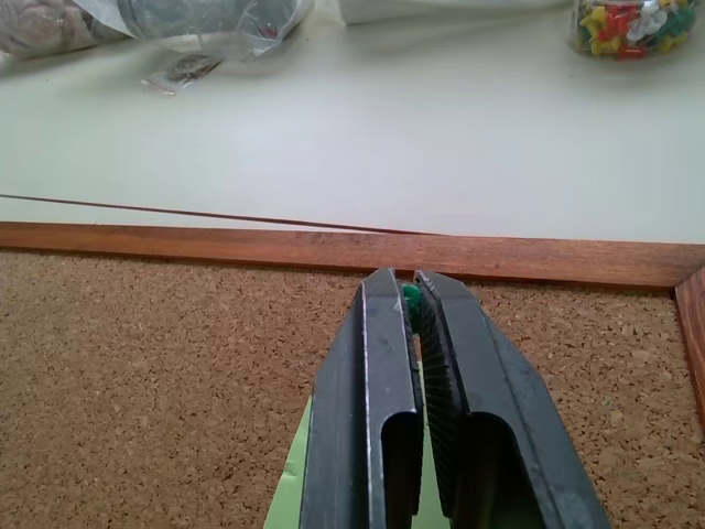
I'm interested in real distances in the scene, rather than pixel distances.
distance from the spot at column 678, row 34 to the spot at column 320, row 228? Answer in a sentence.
The distance from the spot at column 678, row 34 to the spot at column 320, row 228 is 18.9 centimeters.
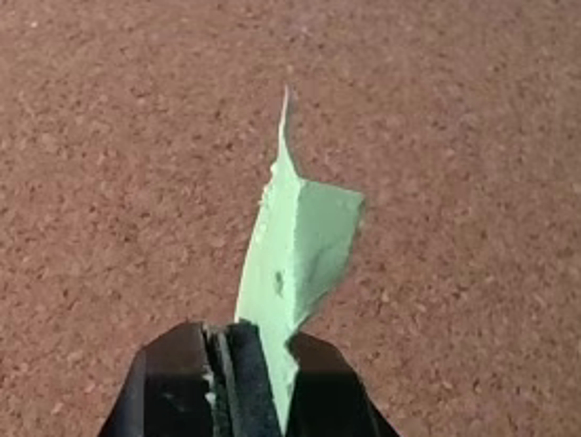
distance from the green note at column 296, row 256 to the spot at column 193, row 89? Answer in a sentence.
The distance from the green note at column 296, row 256 to the spot at column 193, row 89 is 16.3 centimeters.
